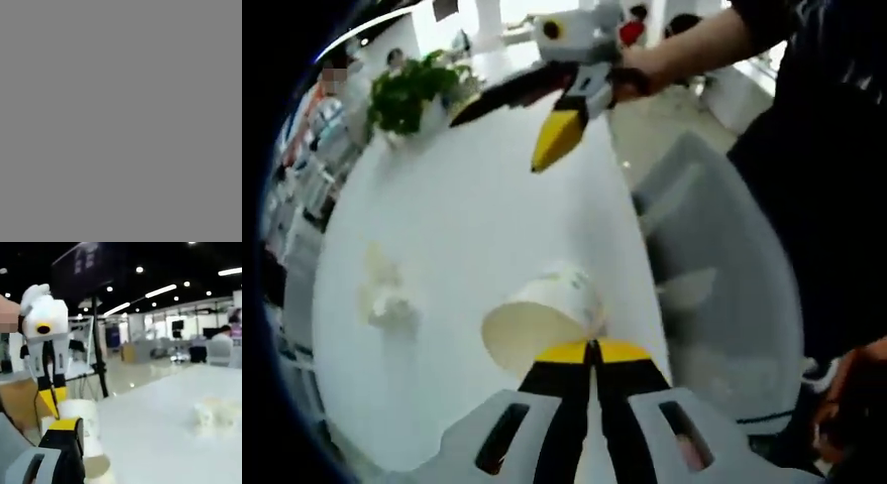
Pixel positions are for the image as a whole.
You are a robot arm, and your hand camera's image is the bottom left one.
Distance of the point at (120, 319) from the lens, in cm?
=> About 578.5cm.
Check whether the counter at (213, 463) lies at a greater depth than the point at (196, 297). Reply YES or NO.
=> NO
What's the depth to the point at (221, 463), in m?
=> Its depth is about 0.206m.
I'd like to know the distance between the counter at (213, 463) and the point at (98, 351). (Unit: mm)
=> roughly 755mm
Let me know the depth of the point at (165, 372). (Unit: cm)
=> 413.4cm from the camera.
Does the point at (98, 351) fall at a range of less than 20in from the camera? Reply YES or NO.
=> NO
